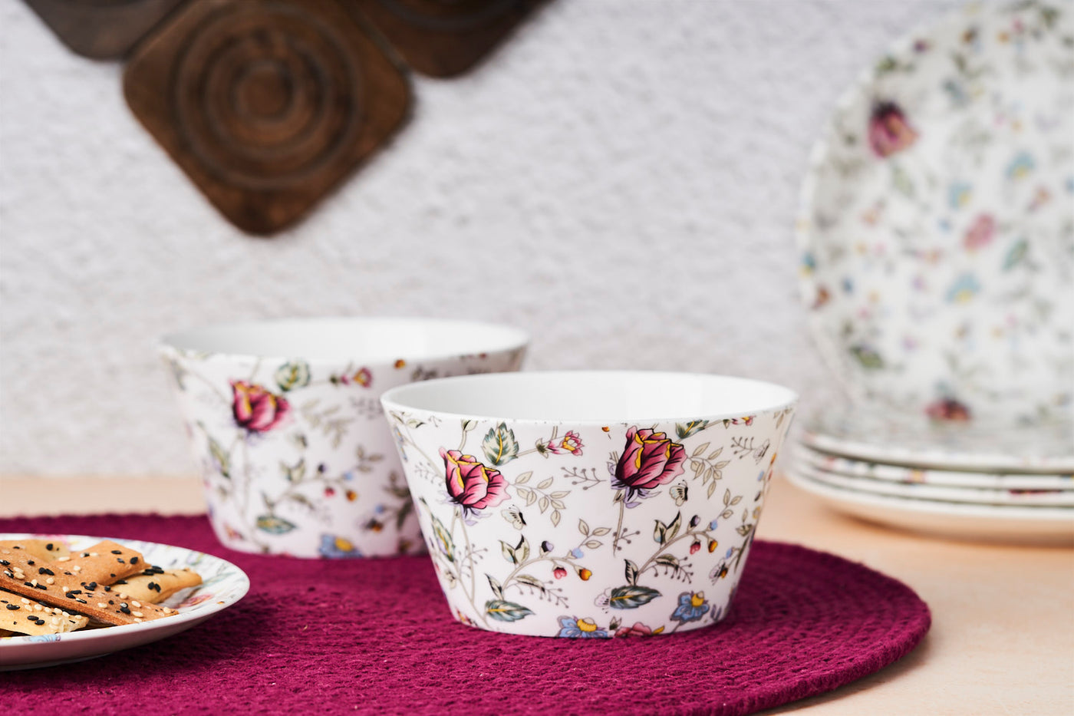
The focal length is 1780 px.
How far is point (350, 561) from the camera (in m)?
0.727
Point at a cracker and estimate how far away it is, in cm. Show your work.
Location: (97, 565)
Opposite edges: (0, 552), (144, 559)
Apparent span = √((144 - 0)² + (559 - 552)²) = 144 px
Real span ≈ 4.9 cm
Depth = focal length × real span / apparent span = 1780 × 4.9 / 144 = 60.6 cm
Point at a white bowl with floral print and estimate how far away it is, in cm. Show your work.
Location: (588, 495)
Opposite edges: (413, 495), (765, 491)
Apparent span = √((765 - 413)² + (495 - 491)²) = 352 px
Real span ≈ 12.1 cm
Depth = focal length × real span / apparent span = 1780 × 12.1 / 352 = 61.2 cm
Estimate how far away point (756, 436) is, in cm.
61.7
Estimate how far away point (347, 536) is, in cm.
72.8
